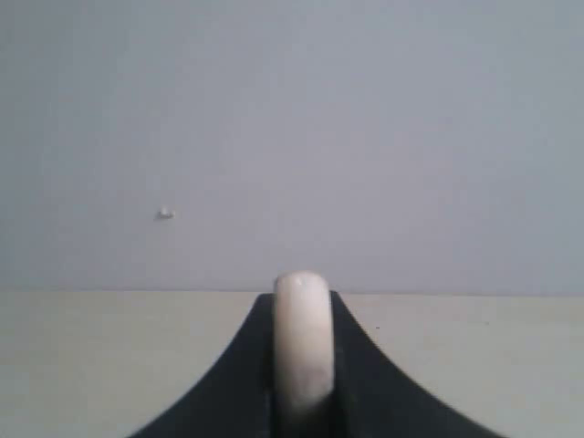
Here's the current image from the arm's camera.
For this image, determine the depth of the surface at (67,316).
Answer: 64.9cm
Please tell me the depth of the surface at (386,96) as seen from the camera.
Answer: 44.6cm
Looking at this photo, what's the depth of the surface at (521,208)?
Answer: 46.6cm
I'd like the distance from the camera to the surface at (25,105).
Answer: 57.1cm
Find which of the surface at (446,380) and the surface at (161,199) lies farther from the camera.
Answer: The surface at (161,199)
Is the surface at (367,265) nearer than 70cm to the camera or not? Write 1 for yes and 0 for no.
Answer: 1
